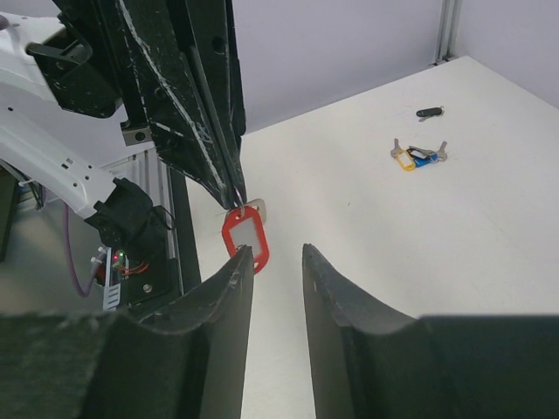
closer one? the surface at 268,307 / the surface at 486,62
the surface at 268,307
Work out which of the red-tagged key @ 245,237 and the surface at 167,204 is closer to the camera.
the red-tagged key @ 245,237
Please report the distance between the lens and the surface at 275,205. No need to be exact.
about 24 in
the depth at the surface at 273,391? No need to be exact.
about 16 in
